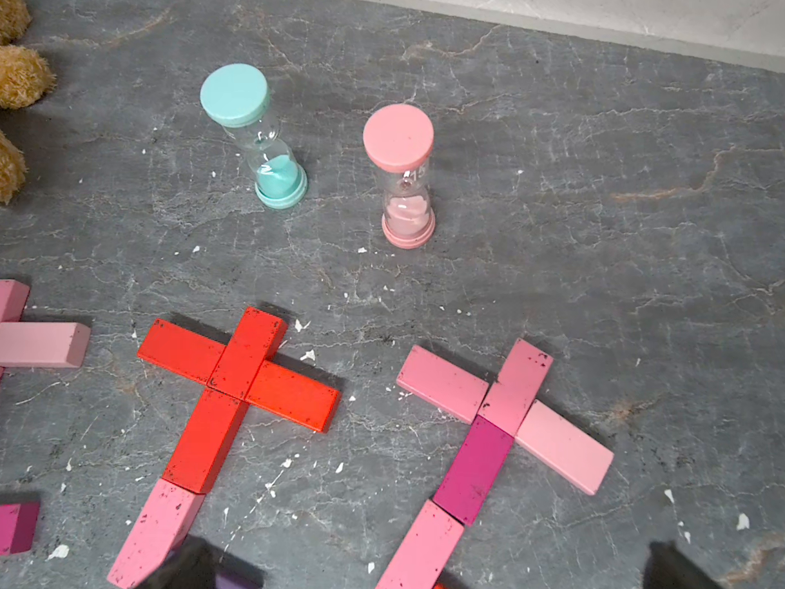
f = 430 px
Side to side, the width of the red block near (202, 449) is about 33 millimetres.
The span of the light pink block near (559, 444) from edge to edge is 30 millimetres.
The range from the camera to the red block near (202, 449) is 290 millimetres.
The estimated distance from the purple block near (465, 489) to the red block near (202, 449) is 176 millimetres.
